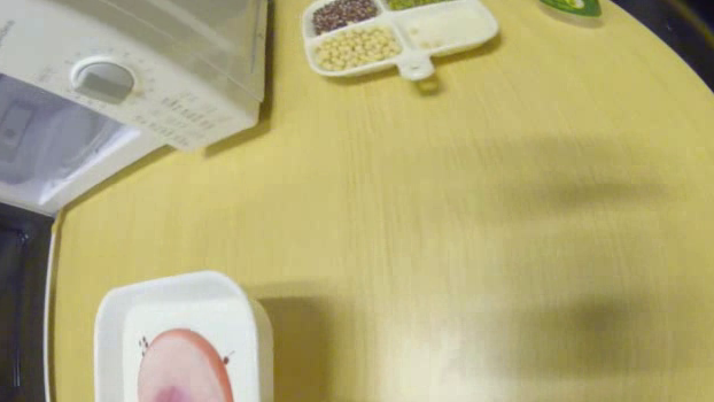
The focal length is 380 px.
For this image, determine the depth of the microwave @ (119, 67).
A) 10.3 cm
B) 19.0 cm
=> B)
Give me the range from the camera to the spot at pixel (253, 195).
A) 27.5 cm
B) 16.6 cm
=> A)
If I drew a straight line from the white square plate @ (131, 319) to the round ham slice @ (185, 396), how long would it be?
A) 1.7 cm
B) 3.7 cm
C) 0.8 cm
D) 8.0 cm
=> D)
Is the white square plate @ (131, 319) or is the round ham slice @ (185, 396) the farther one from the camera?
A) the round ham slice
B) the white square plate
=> B)
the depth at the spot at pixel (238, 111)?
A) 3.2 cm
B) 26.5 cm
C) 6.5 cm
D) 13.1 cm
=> B)
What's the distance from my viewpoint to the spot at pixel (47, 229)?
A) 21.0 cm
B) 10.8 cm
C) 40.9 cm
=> C)
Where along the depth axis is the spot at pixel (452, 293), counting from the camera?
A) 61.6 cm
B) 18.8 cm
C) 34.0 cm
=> B)
